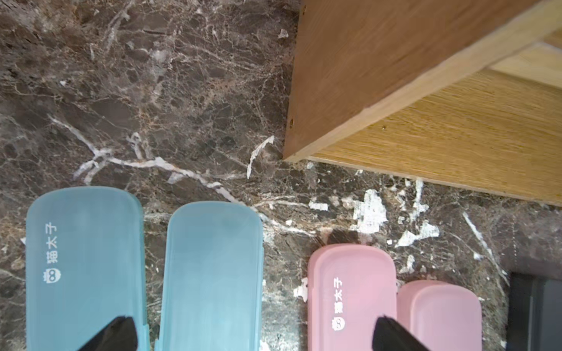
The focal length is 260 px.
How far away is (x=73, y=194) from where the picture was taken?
168mm

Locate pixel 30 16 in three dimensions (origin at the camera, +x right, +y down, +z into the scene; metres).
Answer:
(-0.198, -0.118, 0.187)

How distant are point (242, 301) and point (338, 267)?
82mm

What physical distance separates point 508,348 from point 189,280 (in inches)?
12.50

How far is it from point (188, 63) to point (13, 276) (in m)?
0.204

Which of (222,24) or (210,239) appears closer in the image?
(210,239)

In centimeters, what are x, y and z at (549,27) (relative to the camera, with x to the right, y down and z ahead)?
(5.7, -3.0, 6.4)

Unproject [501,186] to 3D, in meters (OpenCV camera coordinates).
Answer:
(0.205, 0.011, 0.267)

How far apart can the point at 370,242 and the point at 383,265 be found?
0.024 m

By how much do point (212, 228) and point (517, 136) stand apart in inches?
11.89

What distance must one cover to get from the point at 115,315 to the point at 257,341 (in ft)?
0.348

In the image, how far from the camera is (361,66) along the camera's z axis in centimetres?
12.3

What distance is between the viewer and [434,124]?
25.3cm

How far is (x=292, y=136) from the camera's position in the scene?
212 mm

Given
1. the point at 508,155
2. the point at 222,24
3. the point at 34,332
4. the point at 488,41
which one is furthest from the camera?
the point at 508,155

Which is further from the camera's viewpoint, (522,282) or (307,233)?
(522,282)

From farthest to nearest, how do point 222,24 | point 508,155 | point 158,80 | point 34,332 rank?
point 508,155, point 222,24, point 158,80, point 34,332

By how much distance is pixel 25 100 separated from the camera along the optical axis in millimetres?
180

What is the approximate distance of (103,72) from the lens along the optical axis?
198 mm

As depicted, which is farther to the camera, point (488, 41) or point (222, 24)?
point (222, 24)

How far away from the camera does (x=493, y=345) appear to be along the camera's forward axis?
0.274 metres

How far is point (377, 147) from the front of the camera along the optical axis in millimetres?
234

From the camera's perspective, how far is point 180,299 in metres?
0.182
